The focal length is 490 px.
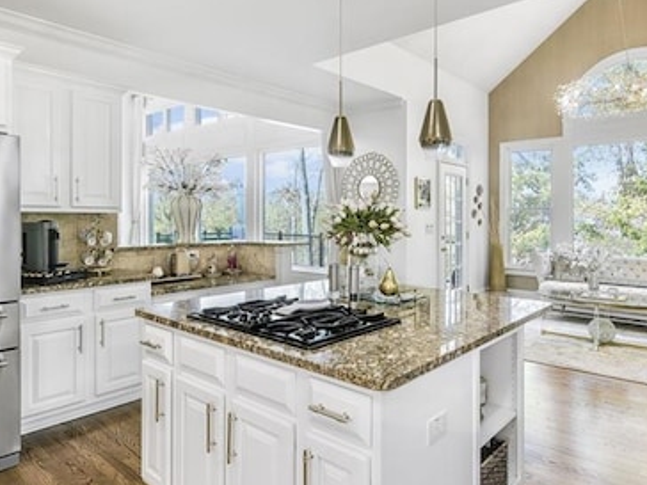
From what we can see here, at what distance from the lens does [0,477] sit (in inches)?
107

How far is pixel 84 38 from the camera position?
11.3 ft

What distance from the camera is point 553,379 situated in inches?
161

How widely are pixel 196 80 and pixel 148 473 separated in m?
3.10

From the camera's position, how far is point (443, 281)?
6276 mm

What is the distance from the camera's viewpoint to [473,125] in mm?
7210

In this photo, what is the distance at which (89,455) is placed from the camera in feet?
9.61

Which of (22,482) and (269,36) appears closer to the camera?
(22,482)

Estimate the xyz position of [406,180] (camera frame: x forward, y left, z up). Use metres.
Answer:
(5.35, -0.93, 0.70)

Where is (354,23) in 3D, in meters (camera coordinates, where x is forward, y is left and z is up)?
(3.34, -0.22, 1.53)

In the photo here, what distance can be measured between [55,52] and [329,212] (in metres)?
2.36

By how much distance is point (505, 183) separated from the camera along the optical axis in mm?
7516

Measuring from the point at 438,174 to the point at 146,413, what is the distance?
460 centimetres

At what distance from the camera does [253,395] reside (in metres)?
1.88

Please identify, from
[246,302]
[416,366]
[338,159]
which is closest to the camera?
[416,366]

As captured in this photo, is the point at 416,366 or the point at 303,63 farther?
the point at 303,63

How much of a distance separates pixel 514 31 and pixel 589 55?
1.27 metres

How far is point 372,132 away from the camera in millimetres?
5599

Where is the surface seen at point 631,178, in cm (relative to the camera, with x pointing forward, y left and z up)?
(646, -422, 88)

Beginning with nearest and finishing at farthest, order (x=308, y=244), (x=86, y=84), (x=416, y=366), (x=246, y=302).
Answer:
(x=416, y=366), (x=246, y=302), (x=86, y=84), (x=308, y=244)

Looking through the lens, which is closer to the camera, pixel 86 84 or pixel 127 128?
pixel 86 84

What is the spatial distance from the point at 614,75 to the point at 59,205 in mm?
6746

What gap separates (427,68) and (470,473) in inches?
187
